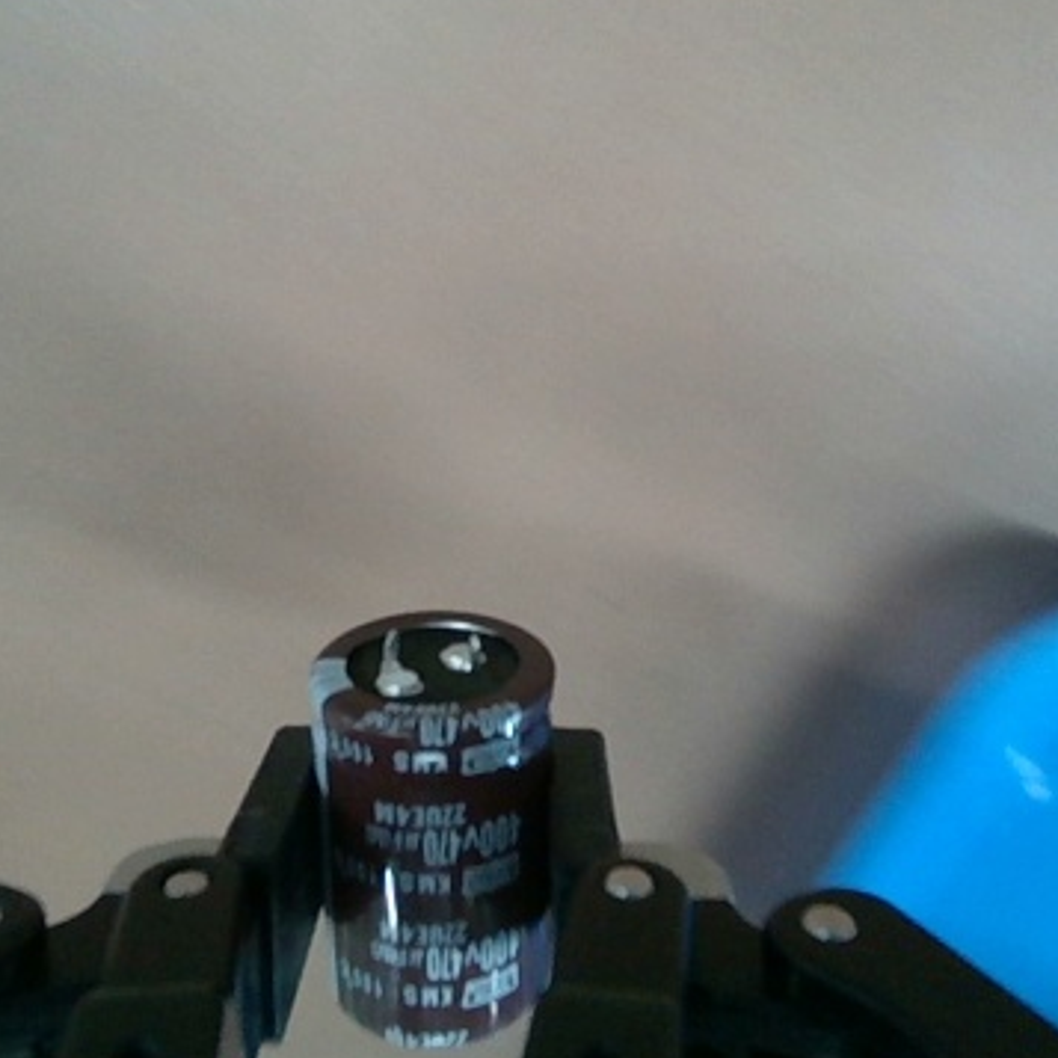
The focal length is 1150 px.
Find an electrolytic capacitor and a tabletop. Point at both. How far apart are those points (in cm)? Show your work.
Electrolytic capacitor: pixel (428, 819), depth ≈ 12.9 cm
Tabletop: pixel (440, 125), depth ≈ 22.8 cm
Gap in the image plane ≈ 10.2 cm
Depth gap = 22.8 − 12.9 = 9.9 cm
Total distance = √(gap in the image plane² + depth gap²) = √(10.2² + 9.9²) = 14.2 cm
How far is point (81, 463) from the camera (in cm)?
24.8
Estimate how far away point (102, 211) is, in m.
0.235
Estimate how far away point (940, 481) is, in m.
0.239
